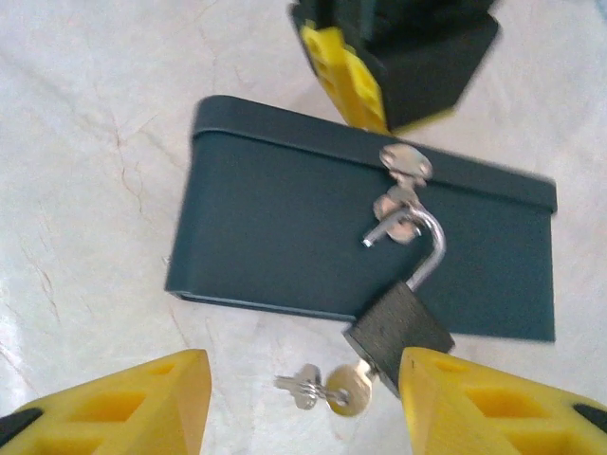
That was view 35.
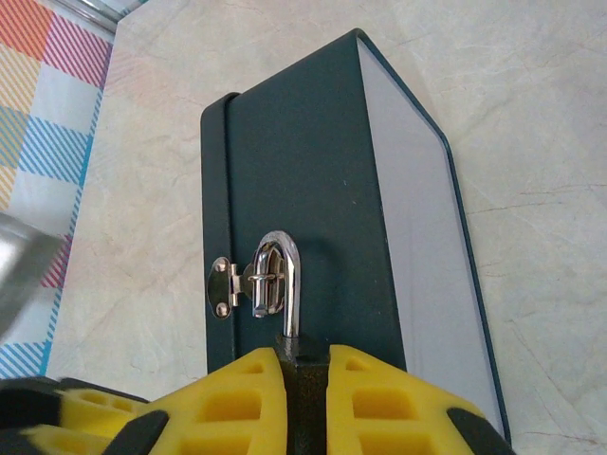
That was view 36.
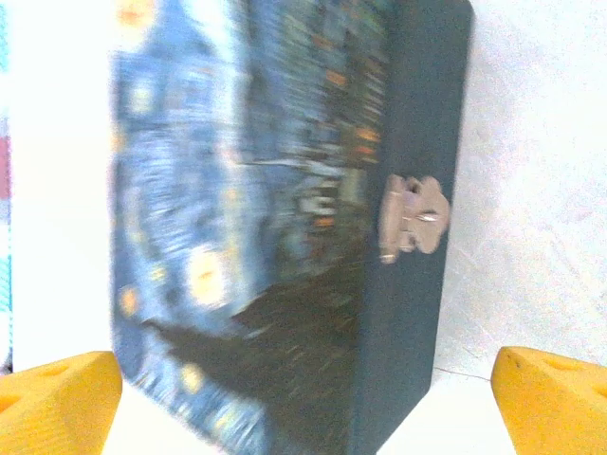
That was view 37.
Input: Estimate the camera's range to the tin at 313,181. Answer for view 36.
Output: 12.4 cm
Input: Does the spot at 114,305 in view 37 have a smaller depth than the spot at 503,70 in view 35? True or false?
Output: true
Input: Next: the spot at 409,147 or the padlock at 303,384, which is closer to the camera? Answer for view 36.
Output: the padlock at 303,384
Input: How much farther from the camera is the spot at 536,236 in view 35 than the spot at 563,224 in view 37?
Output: 3.8 cm
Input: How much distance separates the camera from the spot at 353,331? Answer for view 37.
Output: 9.4 cm
